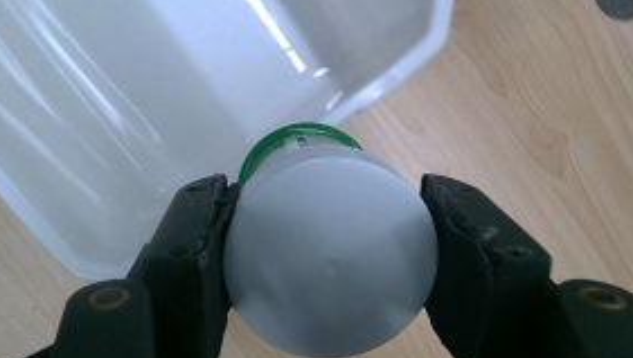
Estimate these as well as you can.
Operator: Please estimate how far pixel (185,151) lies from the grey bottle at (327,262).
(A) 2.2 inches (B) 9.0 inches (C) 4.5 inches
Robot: B
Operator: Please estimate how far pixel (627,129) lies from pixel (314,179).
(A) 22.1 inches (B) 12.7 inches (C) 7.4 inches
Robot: B
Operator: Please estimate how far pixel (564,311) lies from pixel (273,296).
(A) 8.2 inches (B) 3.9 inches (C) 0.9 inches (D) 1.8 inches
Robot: D
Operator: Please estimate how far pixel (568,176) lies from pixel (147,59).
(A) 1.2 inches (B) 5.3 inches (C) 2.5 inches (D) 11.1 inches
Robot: D
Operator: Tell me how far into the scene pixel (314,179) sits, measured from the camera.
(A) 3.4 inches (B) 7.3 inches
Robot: A
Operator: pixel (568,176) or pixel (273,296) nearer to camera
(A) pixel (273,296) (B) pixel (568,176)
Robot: A
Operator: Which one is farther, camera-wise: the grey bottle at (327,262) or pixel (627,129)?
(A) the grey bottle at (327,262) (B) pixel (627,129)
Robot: B
